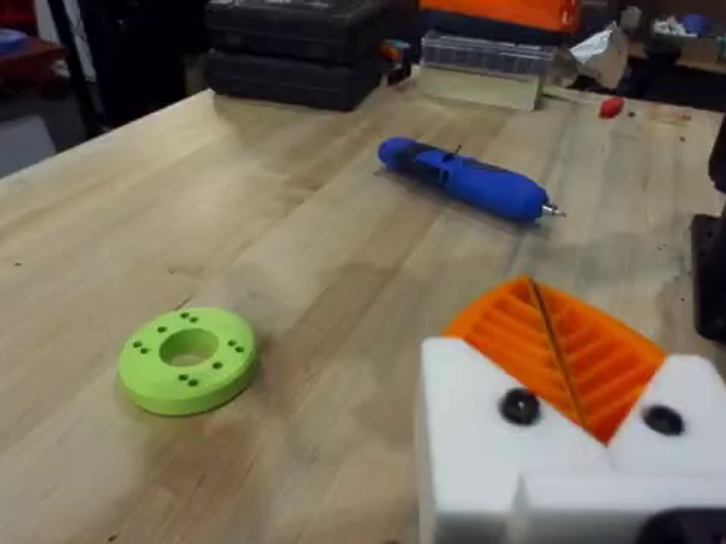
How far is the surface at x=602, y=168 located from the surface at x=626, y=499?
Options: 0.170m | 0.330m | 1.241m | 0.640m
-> 0.640m
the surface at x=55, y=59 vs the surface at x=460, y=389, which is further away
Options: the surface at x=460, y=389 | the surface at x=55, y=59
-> the surface at x=55, y=59
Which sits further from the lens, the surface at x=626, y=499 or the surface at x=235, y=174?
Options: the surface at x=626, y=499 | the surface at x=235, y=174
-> the surface at x=235, y=174
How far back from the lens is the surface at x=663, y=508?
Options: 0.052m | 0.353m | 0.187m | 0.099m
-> 0.099m
